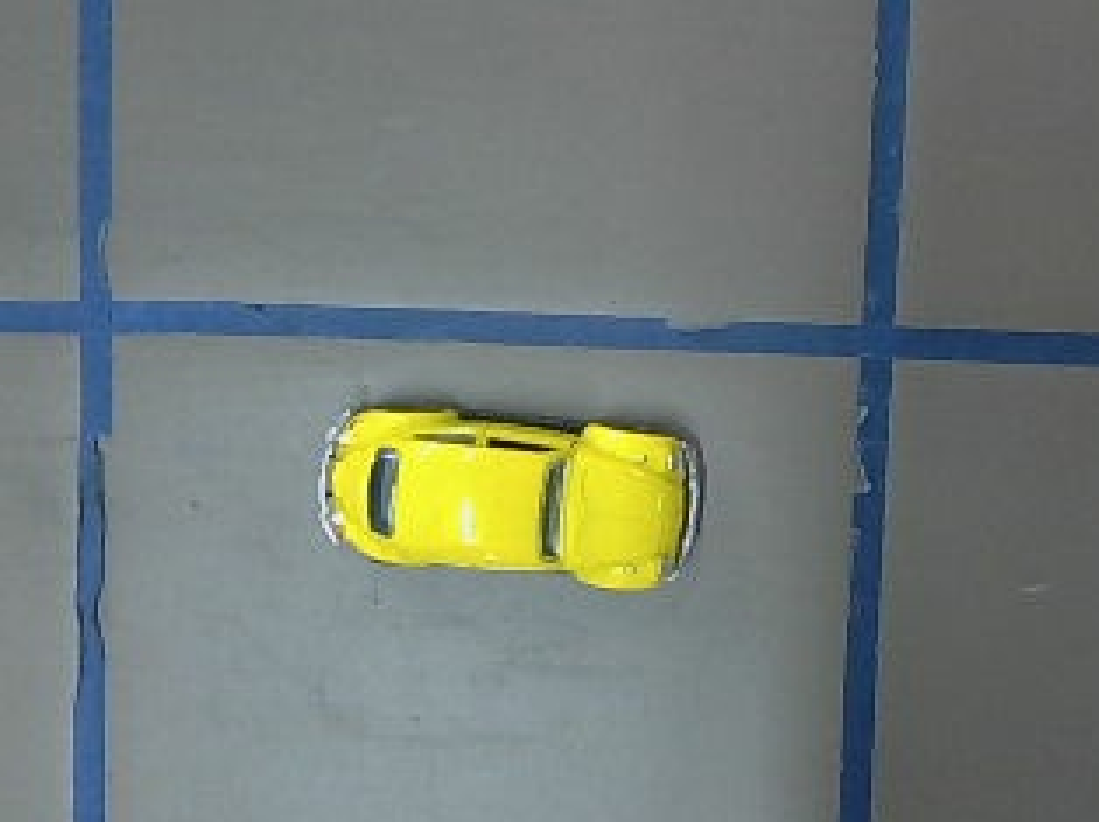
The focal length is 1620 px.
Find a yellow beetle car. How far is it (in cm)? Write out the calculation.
Pixel: (428, 487)
Endpoints: (322, 473), (694, 517)
Apparent size = √((694 − 322)² + (517 − 473)²) = 375 px
Actual size ≈ 11.1 cm
Distance = focal length × actual size / apparent size = 1620 × 11.1 / 375 = 48.0 cm
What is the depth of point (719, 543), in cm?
50.2
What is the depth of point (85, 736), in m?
0.513
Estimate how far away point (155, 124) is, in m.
0.498
